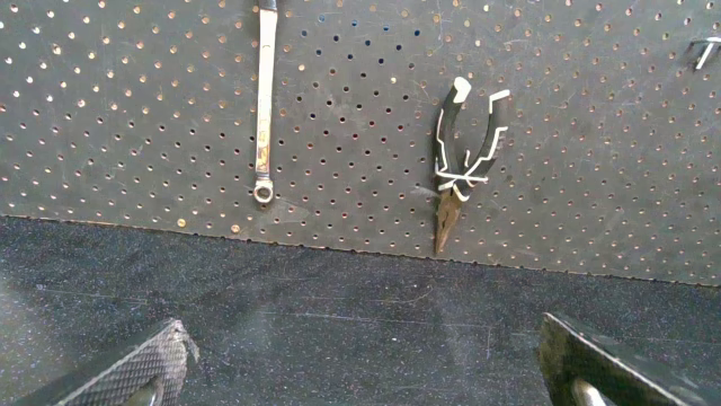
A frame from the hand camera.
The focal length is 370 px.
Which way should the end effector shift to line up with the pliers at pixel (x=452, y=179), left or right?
right
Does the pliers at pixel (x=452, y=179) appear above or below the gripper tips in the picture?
above
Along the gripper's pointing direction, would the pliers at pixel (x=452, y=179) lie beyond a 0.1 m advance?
yep
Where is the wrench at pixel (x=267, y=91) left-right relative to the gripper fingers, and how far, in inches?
left: 3.5
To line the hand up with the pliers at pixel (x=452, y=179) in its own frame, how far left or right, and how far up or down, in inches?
right: 3.0, down: 2.1
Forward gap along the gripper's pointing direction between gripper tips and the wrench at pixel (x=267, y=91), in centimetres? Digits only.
24.6
